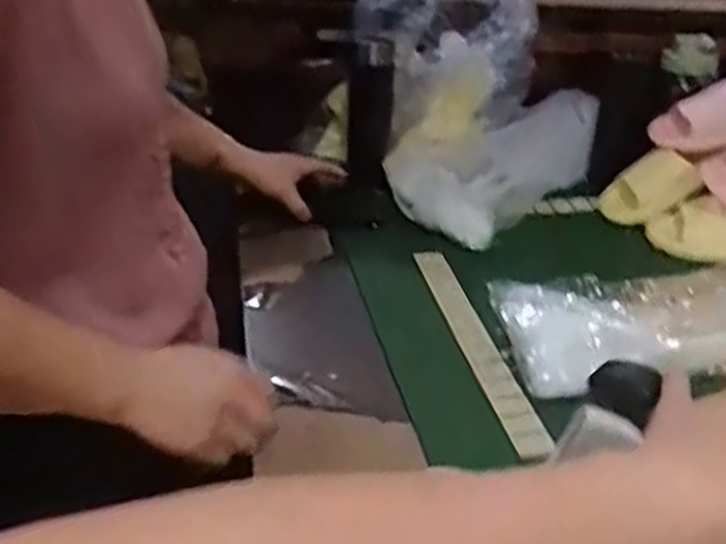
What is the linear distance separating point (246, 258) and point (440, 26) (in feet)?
1.453

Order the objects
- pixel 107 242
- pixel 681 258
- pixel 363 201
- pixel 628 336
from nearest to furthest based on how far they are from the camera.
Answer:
pixel 107 242
pixel 628 336
pixel 681 258
pixel 363 201

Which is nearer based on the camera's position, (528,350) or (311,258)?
(528,350)

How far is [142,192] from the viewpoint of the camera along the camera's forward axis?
84.5cm

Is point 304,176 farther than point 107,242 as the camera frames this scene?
Yes

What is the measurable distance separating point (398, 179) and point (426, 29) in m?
0.224

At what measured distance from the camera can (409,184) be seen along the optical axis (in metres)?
1.307

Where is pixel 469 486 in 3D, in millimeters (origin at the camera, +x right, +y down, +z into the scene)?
(37, 76, 314)

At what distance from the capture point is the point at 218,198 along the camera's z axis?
3.679 feet

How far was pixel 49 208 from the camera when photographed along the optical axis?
78.7 cm

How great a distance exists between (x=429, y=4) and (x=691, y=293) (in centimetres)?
55.0

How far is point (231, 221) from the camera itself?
1.167 metres

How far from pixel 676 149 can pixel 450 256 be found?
0.367 m

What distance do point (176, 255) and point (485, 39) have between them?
0.651 m

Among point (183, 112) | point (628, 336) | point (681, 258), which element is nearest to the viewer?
point (628, 336)

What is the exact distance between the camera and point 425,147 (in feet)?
4.335

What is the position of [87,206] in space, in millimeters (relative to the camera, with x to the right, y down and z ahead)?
(-246, -59, 810)

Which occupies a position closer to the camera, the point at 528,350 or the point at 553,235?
the point at 528,350

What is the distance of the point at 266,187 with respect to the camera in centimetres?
122.0

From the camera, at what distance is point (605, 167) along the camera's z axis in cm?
155.0

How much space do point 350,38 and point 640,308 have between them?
0.626m

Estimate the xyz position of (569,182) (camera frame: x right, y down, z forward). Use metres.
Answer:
(0.323, -0.140, 1.388)

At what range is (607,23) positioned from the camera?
149.3 cm
